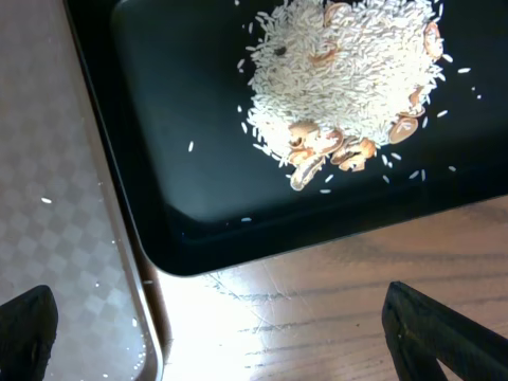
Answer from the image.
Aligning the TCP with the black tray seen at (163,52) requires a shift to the left.
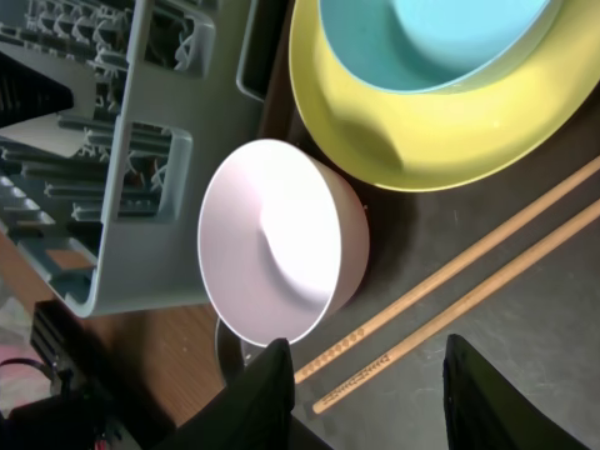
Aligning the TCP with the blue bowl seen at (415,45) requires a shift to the right.
